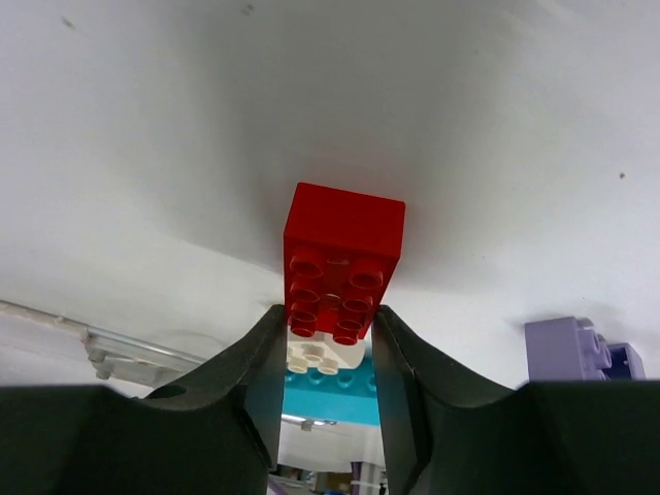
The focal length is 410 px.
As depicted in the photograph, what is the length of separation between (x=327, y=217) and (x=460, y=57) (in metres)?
0.050

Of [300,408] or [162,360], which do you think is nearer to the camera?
[300,408]

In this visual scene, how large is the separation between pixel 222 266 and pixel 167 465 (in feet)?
0.401

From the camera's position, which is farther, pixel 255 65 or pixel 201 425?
pixel 255 65

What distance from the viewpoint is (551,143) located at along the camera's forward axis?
0.090 m

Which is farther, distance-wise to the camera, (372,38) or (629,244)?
(629,244)

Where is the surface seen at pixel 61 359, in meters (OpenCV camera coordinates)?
(-0.236, 0.091, 0.343)

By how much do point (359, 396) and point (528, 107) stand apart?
0.160m

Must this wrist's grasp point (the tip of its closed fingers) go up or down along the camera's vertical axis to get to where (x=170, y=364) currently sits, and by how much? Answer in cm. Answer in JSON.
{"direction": "down", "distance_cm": 5.8}

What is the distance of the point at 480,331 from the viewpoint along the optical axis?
178mm

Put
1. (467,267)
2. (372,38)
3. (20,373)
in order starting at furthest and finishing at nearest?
1. (20,373)
2. (467,267)
3. (372,38)

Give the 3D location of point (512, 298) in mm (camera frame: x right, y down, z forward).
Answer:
(65, 17, 150)

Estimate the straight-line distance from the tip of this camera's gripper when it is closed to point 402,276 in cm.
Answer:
2.9

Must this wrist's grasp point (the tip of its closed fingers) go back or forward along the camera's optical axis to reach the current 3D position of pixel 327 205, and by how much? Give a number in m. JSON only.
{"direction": "back", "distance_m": 0.038}

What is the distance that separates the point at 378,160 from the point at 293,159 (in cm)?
2.3

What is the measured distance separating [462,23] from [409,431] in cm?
7.6

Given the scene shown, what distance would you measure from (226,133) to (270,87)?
2.0 cm

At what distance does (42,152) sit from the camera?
122 millimetres

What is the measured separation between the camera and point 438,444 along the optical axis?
0.058m

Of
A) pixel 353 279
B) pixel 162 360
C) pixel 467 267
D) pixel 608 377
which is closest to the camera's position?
pixel 353 279

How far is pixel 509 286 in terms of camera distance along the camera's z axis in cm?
14.3

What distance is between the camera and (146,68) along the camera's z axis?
0.091 meters

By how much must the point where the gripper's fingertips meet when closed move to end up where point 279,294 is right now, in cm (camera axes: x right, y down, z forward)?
(-2.3, -0.3, 3.1)

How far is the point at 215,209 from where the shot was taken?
0.132m

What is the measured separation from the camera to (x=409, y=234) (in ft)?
0.417

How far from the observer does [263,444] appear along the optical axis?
0.090m

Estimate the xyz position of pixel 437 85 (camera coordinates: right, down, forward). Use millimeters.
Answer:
(20, -34, 83)
